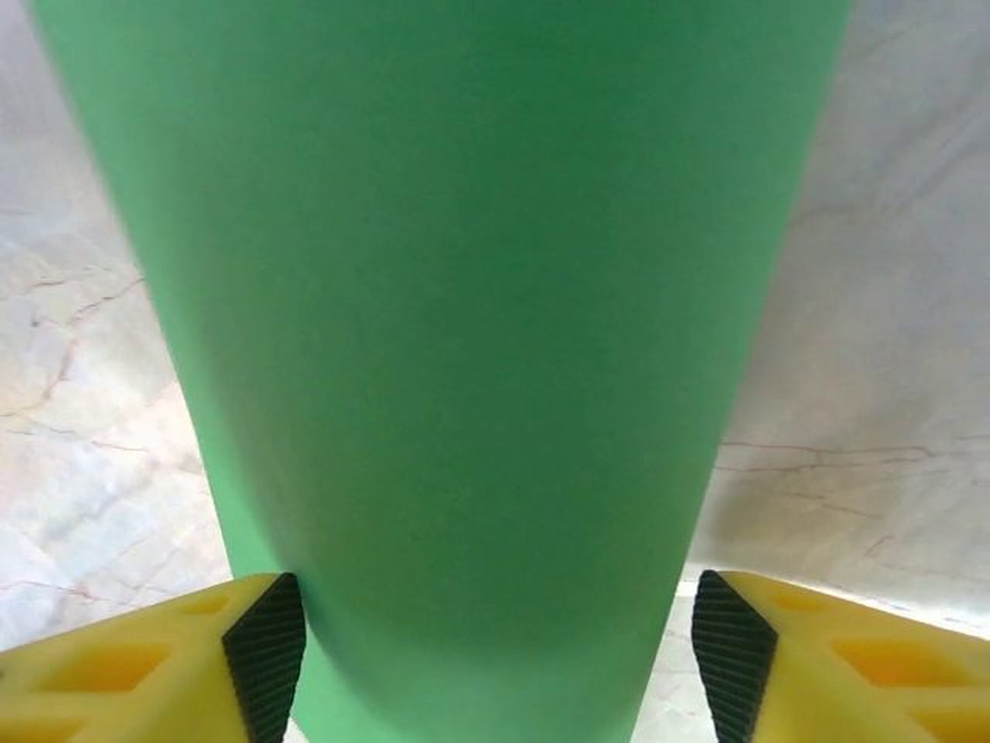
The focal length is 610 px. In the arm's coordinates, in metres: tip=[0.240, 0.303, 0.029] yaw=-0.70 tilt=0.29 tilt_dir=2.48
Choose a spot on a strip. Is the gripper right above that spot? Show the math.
Strip: pixel (449, 308)
Spot straight below the gripper: (506, 578)
Error right in the picture: about -0.008 m
Error up in the picture: about 0.044 m
Picture right, in the arm's axes = (cos(yaw), sin(yaw)) = (cos(-0.70), sin(-0.70)) = (0.765, -0.644)
Picture up, in the arm's axes = (-sin(yaw), cos(yaw)) = (0.644, 0.765)
Move = error right * picture right + error up * picture up = -0.008 * (0.765, -0.644) + 0.044 * (0.644, 0.765) = (0.022, 0.039) m
New position = tip + move = (0.240, 0.303) + (0.022, 0.039) = (0.262, 0.342) m
Length of the move = sqrt(0.022^2 + 0.039^2) = 0.045 m
Lined up (within 0.02 m)? 0.045 >= 0.02, so no
